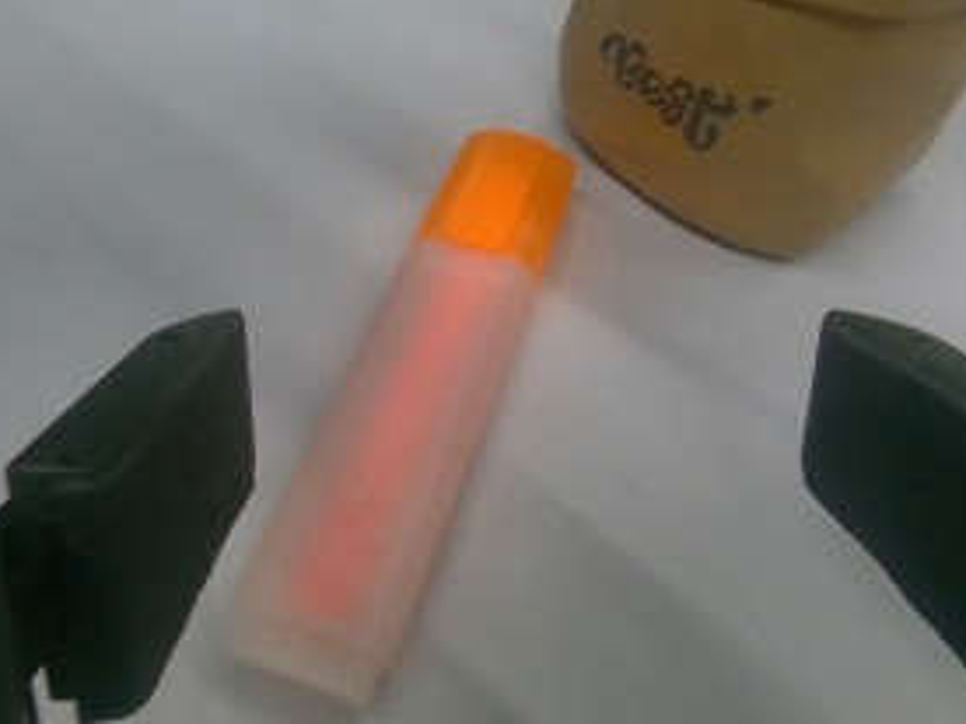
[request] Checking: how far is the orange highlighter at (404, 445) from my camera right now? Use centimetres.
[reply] About 12.5 centimetres from the camera.
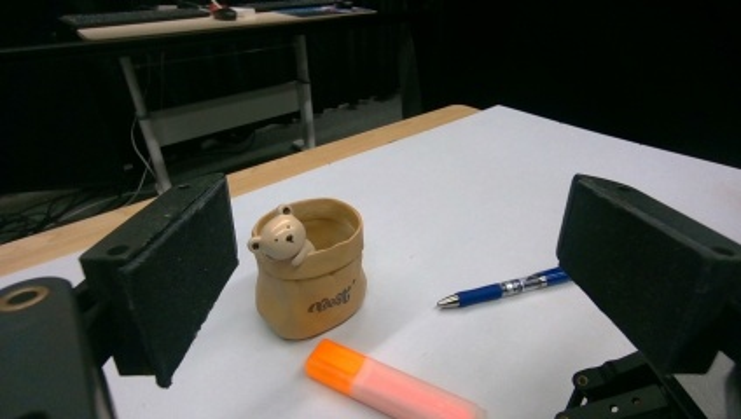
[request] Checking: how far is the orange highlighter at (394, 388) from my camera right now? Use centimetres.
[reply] About 23.4 centimetres from the camera.
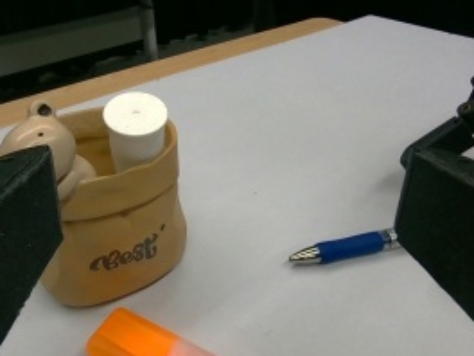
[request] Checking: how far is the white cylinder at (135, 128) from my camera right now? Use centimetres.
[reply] About 15.7 centimetres from the camera.
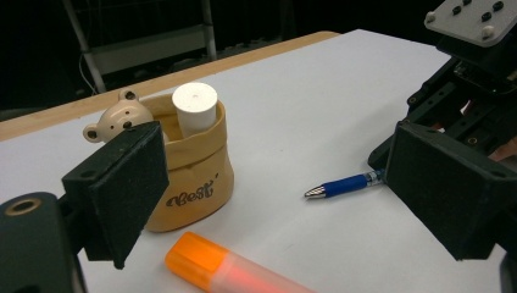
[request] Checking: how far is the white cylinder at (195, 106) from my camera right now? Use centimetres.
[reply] About 15.4 centimetres from the camera.
